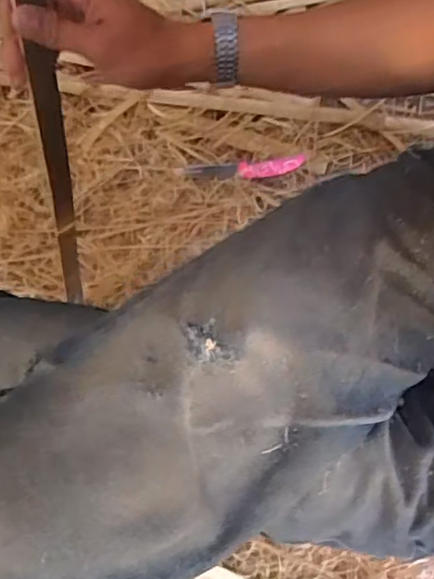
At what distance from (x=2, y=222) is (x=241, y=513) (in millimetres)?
678

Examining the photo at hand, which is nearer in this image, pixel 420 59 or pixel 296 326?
pixel 296 326

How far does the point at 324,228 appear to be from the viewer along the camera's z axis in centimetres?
38.4

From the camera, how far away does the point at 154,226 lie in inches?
35.44

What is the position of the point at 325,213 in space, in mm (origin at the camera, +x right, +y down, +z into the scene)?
(71, -50, 396)

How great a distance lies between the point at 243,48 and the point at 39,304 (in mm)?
243

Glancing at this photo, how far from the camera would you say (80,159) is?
899 millimetres

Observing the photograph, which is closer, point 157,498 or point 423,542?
point 157,498

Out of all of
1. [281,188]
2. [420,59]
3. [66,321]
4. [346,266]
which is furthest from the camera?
[281,188]

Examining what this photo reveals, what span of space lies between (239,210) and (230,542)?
61.7 centimetres

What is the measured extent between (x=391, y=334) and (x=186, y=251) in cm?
54.0

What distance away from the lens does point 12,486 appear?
27.2 centimetres

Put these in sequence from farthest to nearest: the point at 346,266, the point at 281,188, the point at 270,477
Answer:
1. the point at 281,188
2. the point at 346,266
3. the point at 270,477

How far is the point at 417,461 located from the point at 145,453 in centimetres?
22.0

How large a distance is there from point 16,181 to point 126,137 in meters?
0.168

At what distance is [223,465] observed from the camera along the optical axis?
0.305 m

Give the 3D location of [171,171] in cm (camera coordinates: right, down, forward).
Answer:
(-6.6, -17.3, 89.8)

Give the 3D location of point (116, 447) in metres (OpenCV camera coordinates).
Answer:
(-0.045, 0.071, 0.276)

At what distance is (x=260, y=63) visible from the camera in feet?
1.546

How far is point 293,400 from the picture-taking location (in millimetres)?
321

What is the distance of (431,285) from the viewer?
1.300 feet

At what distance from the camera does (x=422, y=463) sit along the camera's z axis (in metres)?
0.409

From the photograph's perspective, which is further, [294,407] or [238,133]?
[238,133]
